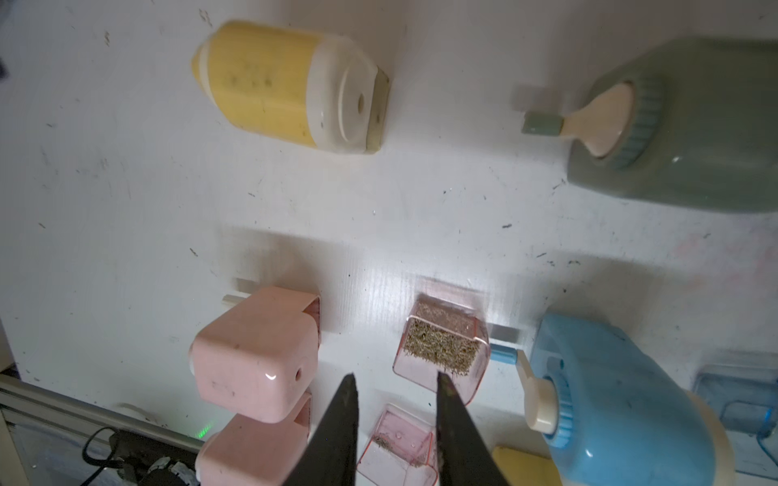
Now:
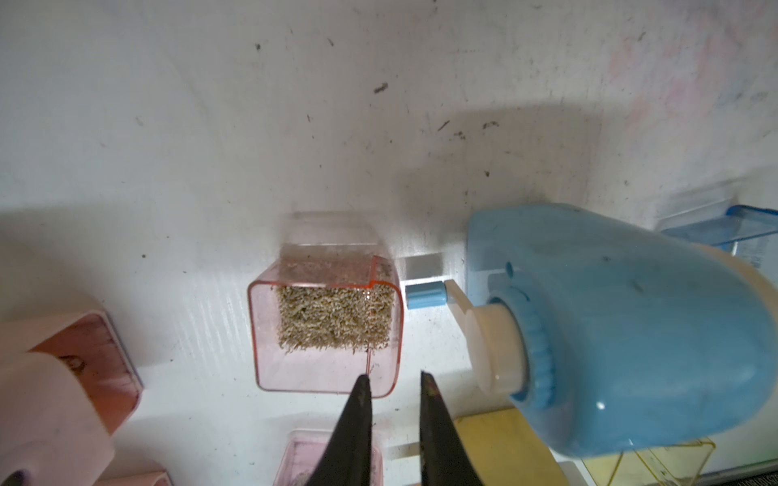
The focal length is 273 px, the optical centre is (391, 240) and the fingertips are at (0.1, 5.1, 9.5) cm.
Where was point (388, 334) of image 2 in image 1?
[469, 368]
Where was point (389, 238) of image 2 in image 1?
[486, 309]
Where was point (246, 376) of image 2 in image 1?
[375, 358]
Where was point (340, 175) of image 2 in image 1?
[467, 265]
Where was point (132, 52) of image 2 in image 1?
[380, 181]
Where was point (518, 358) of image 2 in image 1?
[553, 416]
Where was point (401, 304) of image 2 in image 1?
[486, 355]
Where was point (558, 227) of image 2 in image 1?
[601, 349]
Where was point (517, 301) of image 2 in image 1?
[560, 384]
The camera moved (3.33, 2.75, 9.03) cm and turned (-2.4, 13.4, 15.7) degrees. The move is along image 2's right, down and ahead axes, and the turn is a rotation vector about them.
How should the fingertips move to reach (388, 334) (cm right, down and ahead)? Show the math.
In image 1: (469, 368)
Lens distortion: small, but non-square pixels can throw off triangulation
Estimated depth: about 14.8 cm
Right of the camera: about -0.2 cm
Down from the camera: about 4.8 cm
From the fingertips = (right, down, depth) - fingertips = (-0.2, 4.8, 14.8) - (0.1, 5.1, 9.5) = (-0.3, -0.3, 5.3) cm
Between the fingers? no
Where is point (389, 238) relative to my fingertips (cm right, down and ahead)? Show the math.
In image 1: (486, 309)
Lens distortion: small
Without the rotation = (486, 309) rotated by (2.4, -13.4, -15.7) degrees = (431, 276)
Disparity in x = 431 - 389 = 42 px
Pixels from centre = 431 - 391 = 40 px
Depth = (focal length * move right - pixels from centre * move ahead) / disparity = (273 * 3.33 - 40 * 9.03) / 42 = (909.09 - 361.2) / 42 = 547.89 / 42 = 13.0 cm
Right of the camera = (x - centre x) * depth / focal length = (389 - 391) * 13.0 / 273 = -0.1 cm
Down from the camera = (y - centre y) * depth / focal length = (238 - 240) * 13.0 / 273 = -0.1 cm
From the fingertips = (right, down, depth) - fingertips = (-0.1, -0.1, 13.0) - (0.1, 5.1, 9.5) = (-0.2, -5.2, 3.5) cm
Between the fingers? no
